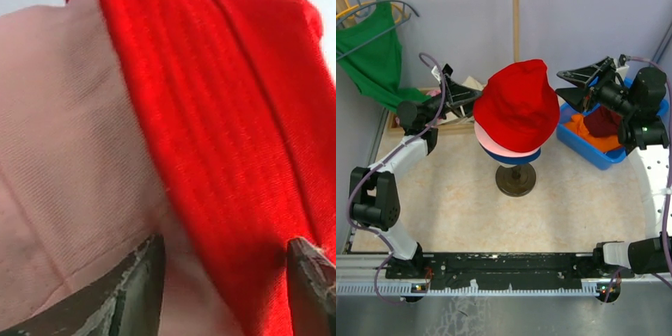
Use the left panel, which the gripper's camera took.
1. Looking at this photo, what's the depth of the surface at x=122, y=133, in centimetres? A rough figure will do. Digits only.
14
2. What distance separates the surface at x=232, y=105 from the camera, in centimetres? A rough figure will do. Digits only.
14
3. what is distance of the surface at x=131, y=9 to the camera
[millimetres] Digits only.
136
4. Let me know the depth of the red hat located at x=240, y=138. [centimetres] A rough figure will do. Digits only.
14
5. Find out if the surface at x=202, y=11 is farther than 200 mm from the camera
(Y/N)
N
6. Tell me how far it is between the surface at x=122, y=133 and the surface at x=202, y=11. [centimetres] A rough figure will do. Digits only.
5
